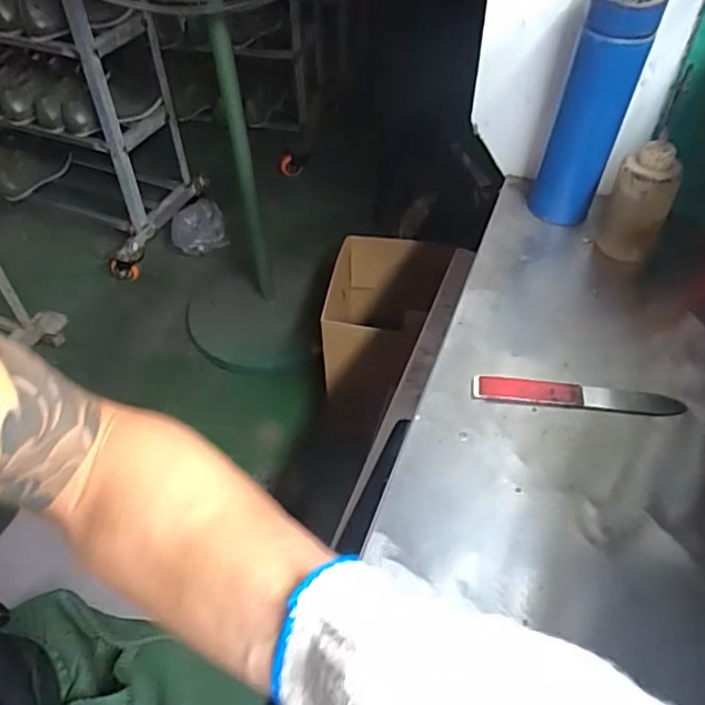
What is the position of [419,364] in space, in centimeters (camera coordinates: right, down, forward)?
(7.4, 1.4, 69.4)

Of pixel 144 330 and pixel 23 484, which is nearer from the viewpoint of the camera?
pixel 23 484

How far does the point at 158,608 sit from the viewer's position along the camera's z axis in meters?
0.30

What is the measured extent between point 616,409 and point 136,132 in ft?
4.78

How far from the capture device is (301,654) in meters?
0.22

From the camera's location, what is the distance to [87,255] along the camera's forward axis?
1838mm

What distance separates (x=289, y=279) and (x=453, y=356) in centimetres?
106.3

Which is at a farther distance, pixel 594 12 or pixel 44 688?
pixel 594 12

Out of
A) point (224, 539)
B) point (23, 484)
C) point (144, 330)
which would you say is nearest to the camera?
point (224, 539)

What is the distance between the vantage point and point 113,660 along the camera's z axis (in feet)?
1.49

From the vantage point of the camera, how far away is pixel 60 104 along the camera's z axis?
1.51m

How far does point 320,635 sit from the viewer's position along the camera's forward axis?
209 mm

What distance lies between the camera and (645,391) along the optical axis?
20.48 inches

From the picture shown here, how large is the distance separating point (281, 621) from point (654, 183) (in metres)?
0.52

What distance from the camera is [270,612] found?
0.24 m

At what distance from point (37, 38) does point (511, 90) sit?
119.3cm

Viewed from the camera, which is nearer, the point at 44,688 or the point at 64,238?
the point at 44,688

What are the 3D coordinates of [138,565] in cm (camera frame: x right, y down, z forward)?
(-10.8, 10.7, 30.9)

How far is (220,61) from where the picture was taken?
1157mm

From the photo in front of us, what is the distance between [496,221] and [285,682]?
0.55 m

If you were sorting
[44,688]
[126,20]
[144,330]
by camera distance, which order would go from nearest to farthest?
1. [44,688]
2. [126,20]
3. [144,330]

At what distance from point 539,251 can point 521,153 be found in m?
0.14

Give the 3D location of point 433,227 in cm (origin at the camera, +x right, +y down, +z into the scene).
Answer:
(20.1, -31.2, 154.8)
